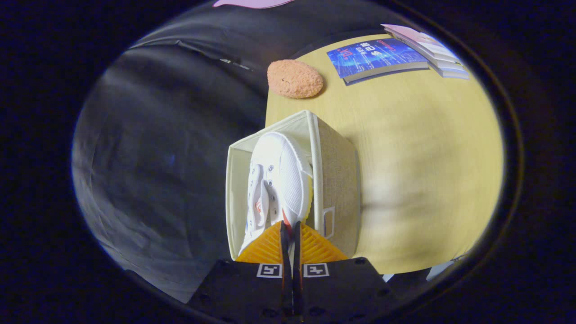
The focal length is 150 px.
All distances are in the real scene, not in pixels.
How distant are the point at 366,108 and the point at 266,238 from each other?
13.41 inches

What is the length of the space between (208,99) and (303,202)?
0.61 meters

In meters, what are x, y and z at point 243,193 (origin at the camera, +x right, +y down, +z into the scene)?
(-0.101, 0.061, 0.292)

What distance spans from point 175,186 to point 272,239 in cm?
43.4

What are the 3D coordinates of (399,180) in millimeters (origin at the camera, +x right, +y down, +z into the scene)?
(210, 29, 233)

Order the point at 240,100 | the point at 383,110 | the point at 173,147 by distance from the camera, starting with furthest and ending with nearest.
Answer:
the point at 240,100 > the point at 173,147 > the point at 383,110

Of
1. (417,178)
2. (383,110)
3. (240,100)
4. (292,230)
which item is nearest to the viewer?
(292,230)

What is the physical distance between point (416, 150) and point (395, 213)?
0.15m

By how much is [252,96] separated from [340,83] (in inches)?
18.32

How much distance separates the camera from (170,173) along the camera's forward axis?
351mm

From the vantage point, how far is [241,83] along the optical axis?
1.890 ft

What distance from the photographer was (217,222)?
459 mm

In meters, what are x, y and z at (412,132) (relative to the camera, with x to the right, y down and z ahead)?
(0.241, -0.081, 0.213)

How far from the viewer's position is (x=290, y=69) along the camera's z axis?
12.54 inches

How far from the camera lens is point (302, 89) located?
33.1 cm

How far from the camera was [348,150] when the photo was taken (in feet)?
0.81

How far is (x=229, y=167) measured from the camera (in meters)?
0.28

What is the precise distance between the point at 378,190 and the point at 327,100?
284mm

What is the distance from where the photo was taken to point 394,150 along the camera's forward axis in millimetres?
242

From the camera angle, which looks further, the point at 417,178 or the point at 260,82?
the point at 260,82

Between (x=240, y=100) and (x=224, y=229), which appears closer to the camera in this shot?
(x=224, y=229)

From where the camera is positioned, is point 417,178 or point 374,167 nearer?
point 417,178

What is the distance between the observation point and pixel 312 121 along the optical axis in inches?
6.28
